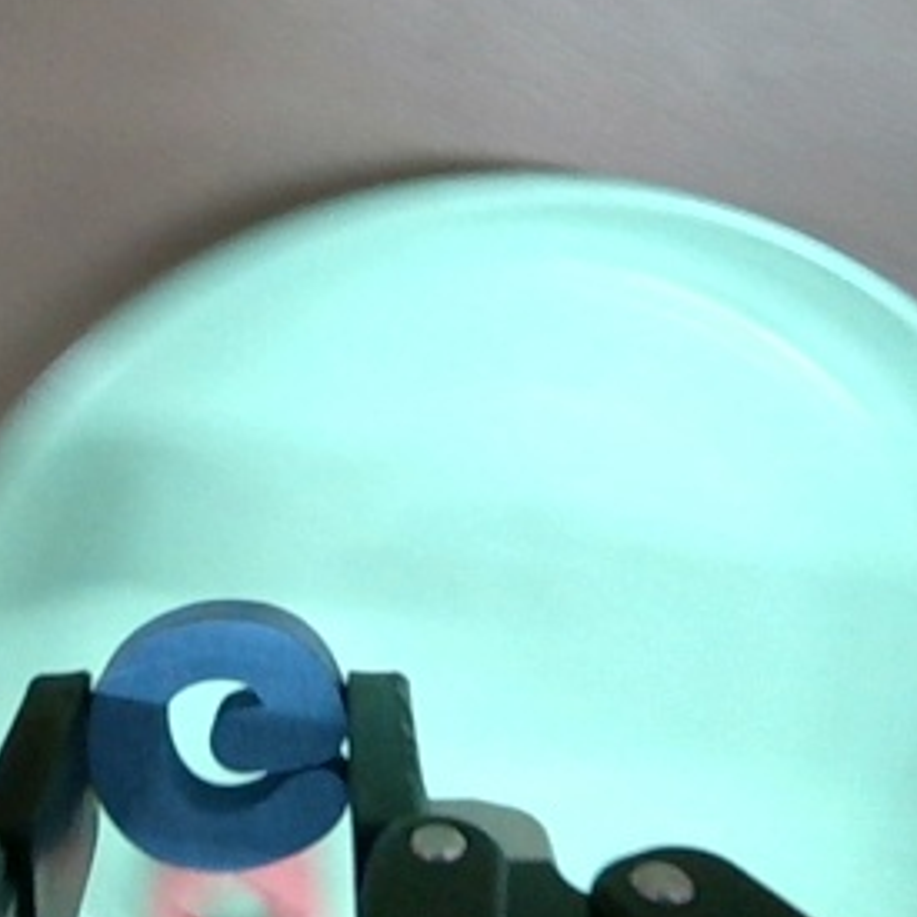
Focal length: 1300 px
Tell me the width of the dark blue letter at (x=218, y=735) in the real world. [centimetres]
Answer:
2.9 cm.
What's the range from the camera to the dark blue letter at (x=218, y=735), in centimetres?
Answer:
14.5 cm.
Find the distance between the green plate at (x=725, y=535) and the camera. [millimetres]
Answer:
226 mm.
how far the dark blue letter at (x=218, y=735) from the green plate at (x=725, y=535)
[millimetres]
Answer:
117 mm.
